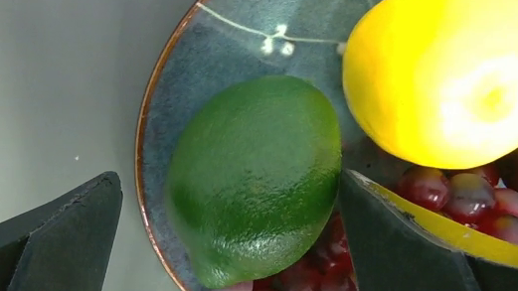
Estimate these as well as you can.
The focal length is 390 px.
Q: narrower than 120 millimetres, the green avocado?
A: Yep
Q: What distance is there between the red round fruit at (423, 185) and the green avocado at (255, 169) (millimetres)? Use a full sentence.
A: A string stretched from the red round fruit at (423, 185) to the green avocado at (255, 169) would measure 81 millimetres.
